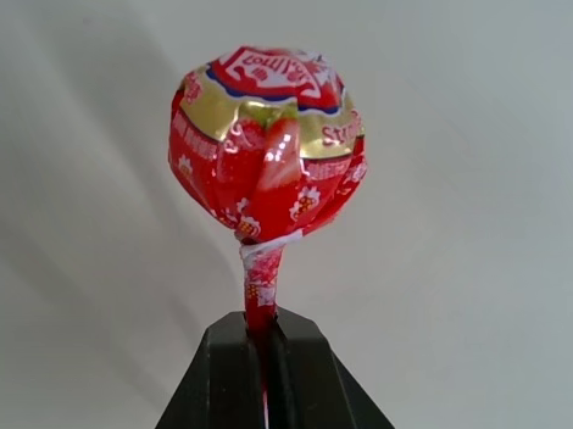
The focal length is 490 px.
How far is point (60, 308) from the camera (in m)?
0.129
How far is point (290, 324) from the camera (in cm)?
8.5
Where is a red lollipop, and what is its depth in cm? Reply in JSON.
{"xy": [266, 139], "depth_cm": 7.6}
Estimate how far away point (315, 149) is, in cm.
7.8
